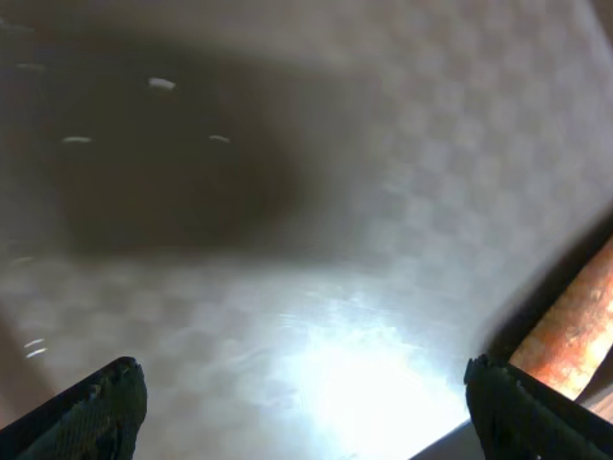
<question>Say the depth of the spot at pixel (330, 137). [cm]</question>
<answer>~16.8cm</answer>
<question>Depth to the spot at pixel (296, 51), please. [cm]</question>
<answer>~16.4cm</answer>
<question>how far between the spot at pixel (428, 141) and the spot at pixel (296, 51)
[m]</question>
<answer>~0.065m</answer>
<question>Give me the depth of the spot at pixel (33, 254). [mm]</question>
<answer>~159mm</answer>
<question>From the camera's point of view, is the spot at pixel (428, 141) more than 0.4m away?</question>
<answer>no</answer>
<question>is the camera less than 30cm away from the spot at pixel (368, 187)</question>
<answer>yes</answer>
